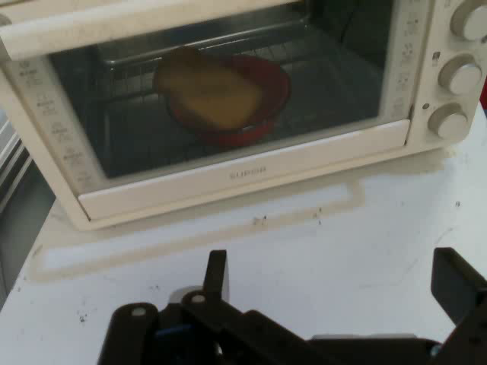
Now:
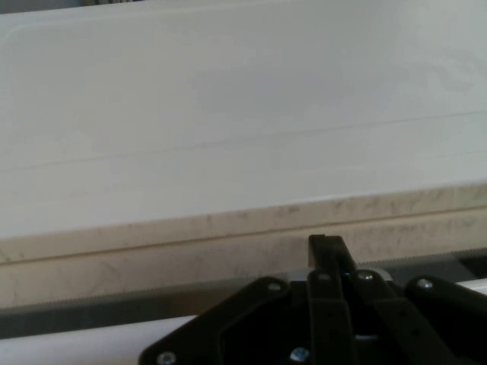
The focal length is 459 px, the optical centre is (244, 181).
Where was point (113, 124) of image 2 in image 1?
out of view
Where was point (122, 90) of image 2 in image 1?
out of view
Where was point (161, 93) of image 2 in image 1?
out of view
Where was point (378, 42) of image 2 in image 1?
out of view
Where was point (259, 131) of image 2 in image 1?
out of view
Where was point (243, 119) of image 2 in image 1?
out of view
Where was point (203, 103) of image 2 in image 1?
out of view
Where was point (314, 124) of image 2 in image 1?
out of view
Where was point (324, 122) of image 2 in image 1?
out of view
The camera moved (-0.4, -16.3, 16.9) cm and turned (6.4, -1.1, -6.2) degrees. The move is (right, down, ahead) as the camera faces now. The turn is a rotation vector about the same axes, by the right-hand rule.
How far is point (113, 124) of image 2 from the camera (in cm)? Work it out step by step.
Same point in image 1: out of view, so can't triangulate
Depth by eye ≈ 28.3 cm
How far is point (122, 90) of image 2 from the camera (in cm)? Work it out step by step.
Same point in image 1: out of view, so can't triangulate
Depth by eye ≈ 31.7 cm
